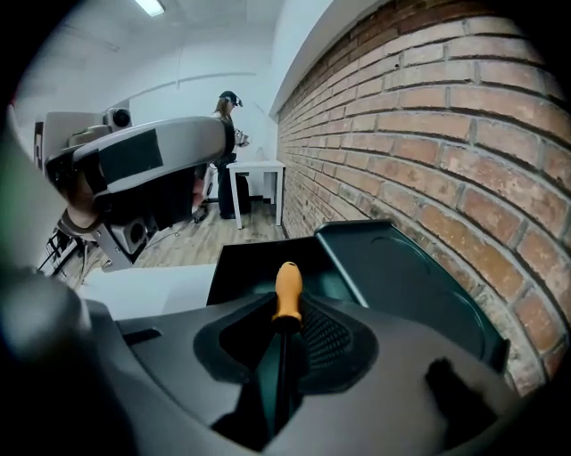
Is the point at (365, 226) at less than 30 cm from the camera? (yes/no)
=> yes
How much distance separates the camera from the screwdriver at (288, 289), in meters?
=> approx. 0.110 m
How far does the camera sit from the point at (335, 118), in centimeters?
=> approx. 45.1 cm
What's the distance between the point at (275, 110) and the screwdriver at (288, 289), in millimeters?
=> approx. 2072 mm
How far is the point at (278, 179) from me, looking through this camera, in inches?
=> approx. 57.3 in
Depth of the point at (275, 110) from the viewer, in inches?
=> approx. 56.8 in
